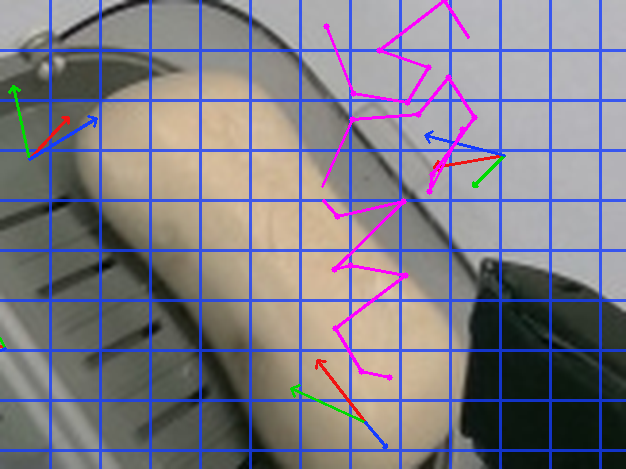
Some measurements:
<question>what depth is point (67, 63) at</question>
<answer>The photo places point (67, 63) at a depth of 0.186 meters.</answer>
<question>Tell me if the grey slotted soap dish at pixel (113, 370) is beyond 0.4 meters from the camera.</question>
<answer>no</answer>
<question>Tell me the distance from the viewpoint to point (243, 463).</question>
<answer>The camera is separated from point (243, 463) by 0.168 meters.</answer>
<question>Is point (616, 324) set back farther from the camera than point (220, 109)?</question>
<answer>no</answer>
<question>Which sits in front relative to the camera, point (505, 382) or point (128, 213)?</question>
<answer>Out of point (505, 382) and point (128, 213), closest to the camera is point (505, 382).</answer>
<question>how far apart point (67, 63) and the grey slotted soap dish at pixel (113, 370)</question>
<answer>distance from point (67, 63) to the grey slotted soap dish at pixel (113, 370) is roughly 0.072 meters</answer>
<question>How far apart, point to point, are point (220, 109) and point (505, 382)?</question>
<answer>Measured in 3D, the distance from point (220, 109) to point (505, 382) is 0.104 meters.</answer>
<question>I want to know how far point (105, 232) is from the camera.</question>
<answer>In camera coordinates, point (105, 232) has a depth of 0.178 meters.</answer>
